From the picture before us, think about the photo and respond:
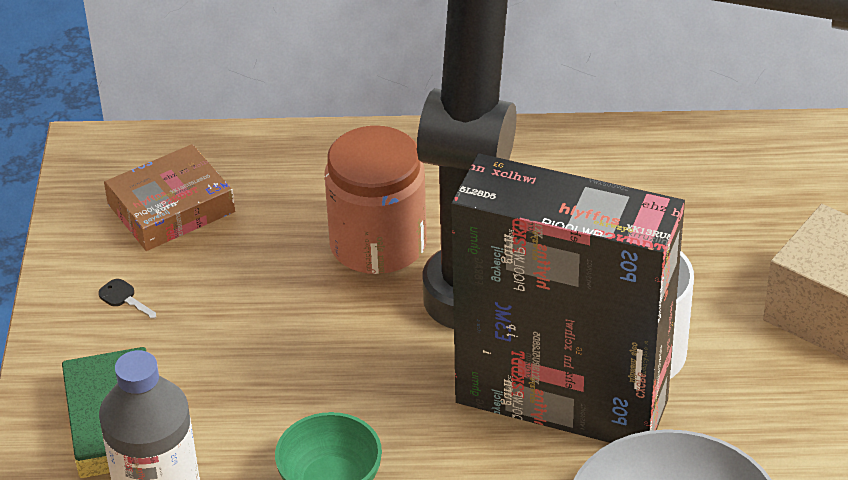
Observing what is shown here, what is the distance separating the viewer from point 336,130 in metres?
1.921

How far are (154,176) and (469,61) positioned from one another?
38.2cm

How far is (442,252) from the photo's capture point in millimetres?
1710

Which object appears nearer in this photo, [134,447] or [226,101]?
[134,447]

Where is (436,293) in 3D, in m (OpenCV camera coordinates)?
(0.010, 0.044, 1.719)

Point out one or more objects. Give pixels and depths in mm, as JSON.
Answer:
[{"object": "key", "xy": [122, 296], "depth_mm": 1768}, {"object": "jar", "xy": [375, 200], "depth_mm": 1723}]

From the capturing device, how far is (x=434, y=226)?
1826mm

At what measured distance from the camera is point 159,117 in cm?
229.6

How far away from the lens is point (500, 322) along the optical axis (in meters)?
1.594

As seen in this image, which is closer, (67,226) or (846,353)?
(846,353)

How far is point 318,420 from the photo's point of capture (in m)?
1.628

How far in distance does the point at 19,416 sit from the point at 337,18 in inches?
26.90

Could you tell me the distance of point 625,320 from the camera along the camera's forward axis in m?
1.544

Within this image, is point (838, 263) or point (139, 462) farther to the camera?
point (838, 263)

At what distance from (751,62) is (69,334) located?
2.809ft

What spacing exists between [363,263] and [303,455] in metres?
0.208

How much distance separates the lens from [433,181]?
1868 mm

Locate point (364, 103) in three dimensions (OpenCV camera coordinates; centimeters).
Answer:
(-6.4, -14.8, 228.2)
